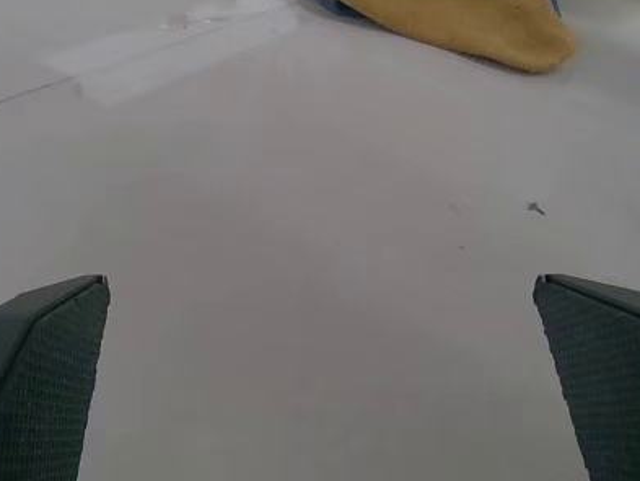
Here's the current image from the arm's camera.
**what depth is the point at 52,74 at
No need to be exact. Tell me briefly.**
The point at 52,74 sits 31 cm from the camera.

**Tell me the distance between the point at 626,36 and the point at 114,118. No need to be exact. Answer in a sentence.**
In the real scene, the point at 626,36 and the point at 114,118 are separated by 38 cm, point to point.

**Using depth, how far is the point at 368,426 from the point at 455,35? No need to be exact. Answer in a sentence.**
Measured in 3D, the distance from the point at 368,426 to the point at 455,35 is 30 cm.

